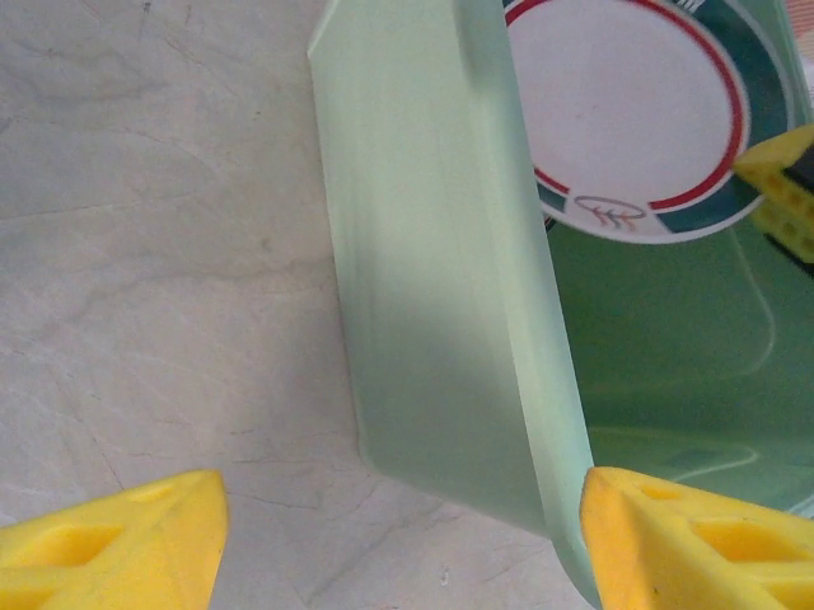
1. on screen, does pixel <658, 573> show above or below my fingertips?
below
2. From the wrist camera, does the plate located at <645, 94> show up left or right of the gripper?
right
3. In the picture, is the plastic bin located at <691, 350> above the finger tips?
yes
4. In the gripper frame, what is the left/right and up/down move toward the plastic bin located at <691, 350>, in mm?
right 198mm, down 102mm
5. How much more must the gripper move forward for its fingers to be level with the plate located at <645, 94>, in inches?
8.8in
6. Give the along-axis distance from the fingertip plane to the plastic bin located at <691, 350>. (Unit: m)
0.222m
